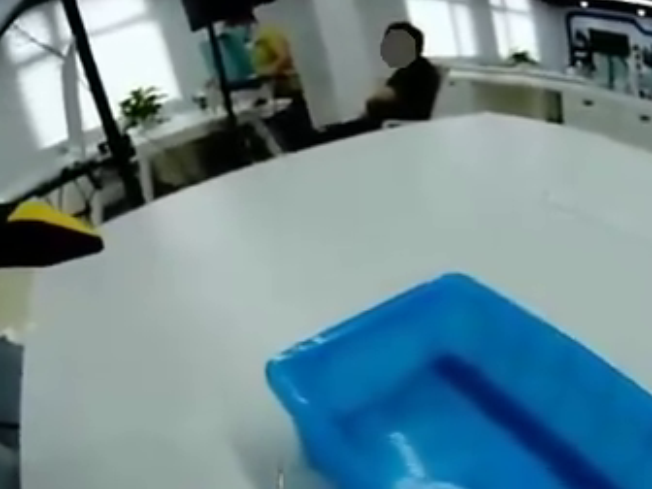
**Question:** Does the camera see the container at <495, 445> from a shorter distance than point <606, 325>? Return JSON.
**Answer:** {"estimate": true}

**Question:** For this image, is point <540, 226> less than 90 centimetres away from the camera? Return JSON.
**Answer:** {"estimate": true}

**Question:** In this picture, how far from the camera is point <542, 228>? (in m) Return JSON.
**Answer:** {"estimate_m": 0.387}

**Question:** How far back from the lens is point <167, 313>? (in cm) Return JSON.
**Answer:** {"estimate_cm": 32.7}

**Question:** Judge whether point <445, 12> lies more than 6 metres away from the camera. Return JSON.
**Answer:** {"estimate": false}

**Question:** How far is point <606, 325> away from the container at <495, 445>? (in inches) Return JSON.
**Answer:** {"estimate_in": 5.8}

